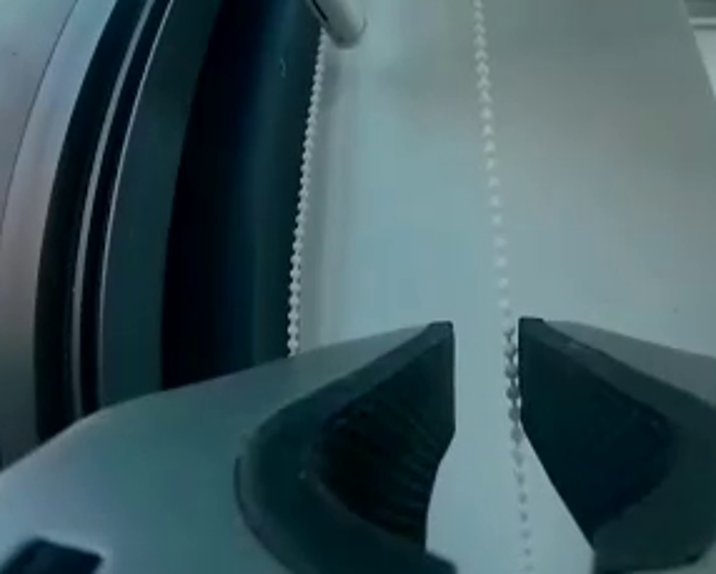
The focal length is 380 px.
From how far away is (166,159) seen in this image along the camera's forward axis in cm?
16.5

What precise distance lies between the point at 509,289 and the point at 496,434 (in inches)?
2.66

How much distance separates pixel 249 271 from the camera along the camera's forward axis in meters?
0.180

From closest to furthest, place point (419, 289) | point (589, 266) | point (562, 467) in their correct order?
point (562, 467), point (589, 266), point (419, 289)

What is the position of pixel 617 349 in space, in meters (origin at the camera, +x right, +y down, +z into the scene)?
(0.055, 0.018, 0.074)

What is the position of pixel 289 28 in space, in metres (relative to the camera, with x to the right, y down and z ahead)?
(-0.045, -0.132, 0.176)

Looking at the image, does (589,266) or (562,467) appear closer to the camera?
(562,467)

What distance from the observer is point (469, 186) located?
0.173 meters

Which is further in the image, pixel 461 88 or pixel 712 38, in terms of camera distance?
pixel 712 38

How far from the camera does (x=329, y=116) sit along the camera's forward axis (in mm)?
202

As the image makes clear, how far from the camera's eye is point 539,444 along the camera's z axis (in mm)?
99

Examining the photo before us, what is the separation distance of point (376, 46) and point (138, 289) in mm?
173

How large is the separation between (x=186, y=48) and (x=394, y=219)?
0.132 m

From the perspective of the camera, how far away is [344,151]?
198 millimetres

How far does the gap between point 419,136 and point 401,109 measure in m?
0.020

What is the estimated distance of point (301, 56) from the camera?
185mm

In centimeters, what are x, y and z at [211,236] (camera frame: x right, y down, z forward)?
(-6.9, -2.0, 18.3)

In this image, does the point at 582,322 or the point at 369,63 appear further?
the point at 369,63

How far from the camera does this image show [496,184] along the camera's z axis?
0.167 metres

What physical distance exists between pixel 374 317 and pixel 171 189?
0.360ft

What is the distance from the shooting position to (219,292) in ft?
0.598

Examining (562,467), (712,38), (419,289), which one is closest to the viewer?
(562,467)

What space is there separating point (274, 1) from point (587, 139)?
18.9 centimetres
